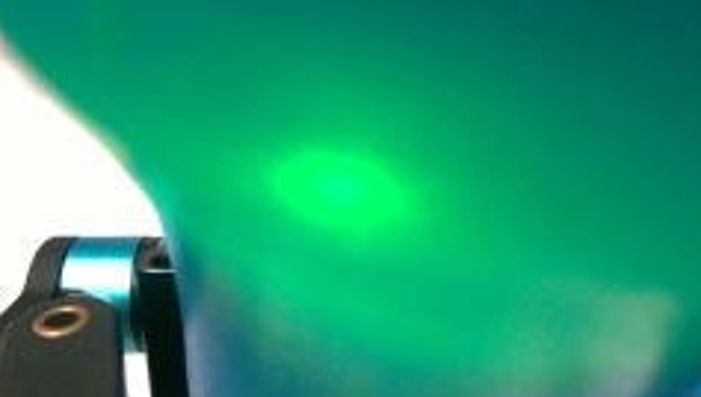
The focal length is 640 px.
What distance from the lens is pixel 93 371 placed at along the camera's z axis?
6.6 centimetres

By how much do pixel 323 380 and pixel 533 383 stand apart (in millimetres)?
19

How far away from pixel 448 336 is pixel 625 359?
0.016 m

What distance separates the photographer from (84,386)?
63 mm

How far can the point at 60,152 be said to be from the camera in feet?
0.715

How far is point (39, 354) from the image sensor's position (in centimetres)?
6.7

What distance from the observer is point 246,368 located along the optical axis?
2.59 inches

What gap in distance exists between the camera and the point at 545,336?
57 mm

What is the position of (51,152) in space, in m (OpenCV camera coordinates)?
(-0.105, -0.016, 0.218)

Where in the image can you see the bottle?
[430,34]

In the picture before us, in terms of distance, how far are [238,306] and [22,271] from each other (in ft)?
0.476

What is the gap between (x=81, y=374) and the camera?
0.065 meters

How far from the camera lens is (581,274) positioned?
0.182 feet

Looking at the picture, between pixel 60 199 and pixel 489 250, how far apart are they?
0.180 metres

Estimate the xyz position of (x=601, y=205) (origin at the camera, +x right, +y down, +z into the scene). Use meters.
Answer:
(0.020, 0.001, 0.054)
